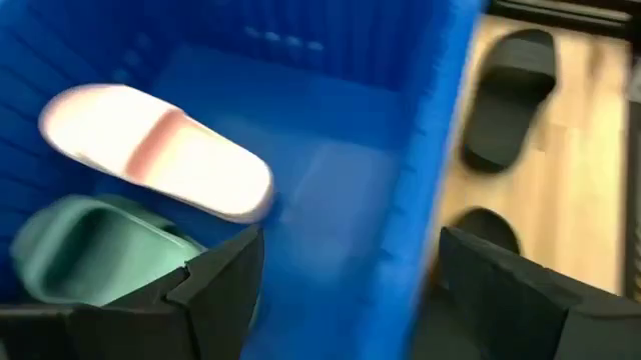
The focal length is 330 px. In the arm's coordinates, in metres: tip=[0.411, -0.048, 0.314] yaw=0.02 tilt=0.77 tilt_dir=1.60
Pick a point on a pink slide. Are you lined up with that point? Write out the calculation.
Pink slide: at (125, 133)
Going straight down, the gripper lands at: (336, 301)
Gap right in the image: about -0.217 m
Gap up in the image: about 0.154 m
Image right, in the arm's axes = (cos(yaw), sin(yaw)) = (cos(0.02), sin(0.02)) = (1.000, 0.020)
Image up, in the arm's axes = (-sin(yaw), cos(yaw)) = (-0.020, 1.000)
Move = gap right * image right + gap up * image up = -0.217 * (1.000, 0.020) + 0.154 * (-0.020, 1.000) = (-0.220, 0.150) m
Target = tip + move = (0.411, -0.048) + (-0.220, 0.150) = (0.191, 0.102) m
Distance to move = sqrt((-0.220)^2 + 0.150^2) = 0.266 m
Lined up (within 0.02 m)? 0.266 >= 0.02, so no
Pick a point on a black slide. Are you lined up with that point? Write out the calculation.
Black slide: at (517, 81)
Going straight down, the gripper lands at: (336, 301)
Gap right in the image: about 0.241 m
Gap up in the image: about 0.267 m
Image right, in the arm's axes = (cos(yaw), sin(yaw)) = (cos(0.02), sin(0.02)) = (1.000, 0.020)
Image up, in the arm's axes = (-sin(yaw), cos(yaw)) = (-0.020, 1.000)
Move = gap right * image right + gap up * image up = 0.241 * (1.000, 0.020) + 0.267 * (-0.020, 1.000) = (0.236, 0.272) m
Target = tip + move = (0.411, -0.048) + (0.236, 0.272) = (0.647, 0.224) m
Distance to move = sqrt(0.236^2 + 0.272^2) = 0.360 m
Lined up (within 0.02 m)? 0.360 >= 0.02, so no
